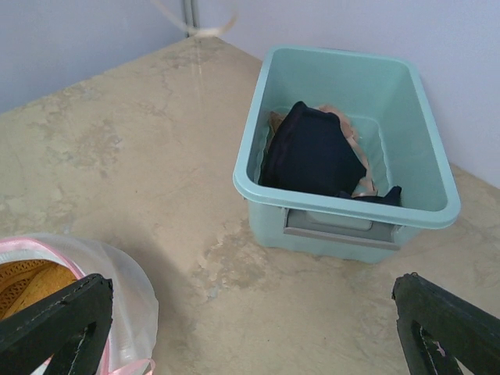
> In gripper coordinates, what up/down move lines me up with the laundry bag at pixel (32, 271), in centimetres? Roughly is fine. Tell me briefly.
You'd move 15 centimetres down.
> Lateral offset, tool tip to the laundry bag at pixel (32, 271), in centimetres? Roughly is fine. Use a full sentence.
I need to move sideways to line up with the laundry bag at pixel (32, 271), and the move is 23 centimetres left.
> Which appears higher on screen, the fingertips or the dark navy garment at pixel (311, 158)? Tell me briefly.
The dark navy garment at pixel (311, 158) is higher in the picture.
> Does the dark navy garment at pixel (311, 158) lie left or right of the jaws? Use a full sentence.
Aligning the TCP with the dark navy garment at pixel (311, 158) requires a shift to the right.
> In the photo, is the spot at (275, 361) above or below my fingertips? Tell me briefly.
The spot at (275, 361) appears below the fingertips in the photo.
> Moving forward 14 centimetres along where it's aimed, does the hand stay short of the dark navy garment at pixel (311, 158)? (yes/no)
Yes
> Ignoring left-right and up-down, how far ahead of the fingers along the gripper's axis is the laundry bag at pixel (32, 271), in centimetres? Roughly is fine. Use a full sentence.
The forward distance from the fingertips along the approach axis to the laundry bag at pixel (32, 271) is 17 centimetres.
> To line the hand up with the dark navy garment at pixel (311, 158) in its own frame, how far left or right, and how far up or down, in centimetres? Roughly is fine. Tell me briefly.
It's 8 centimetres right and 8 centimetres down.
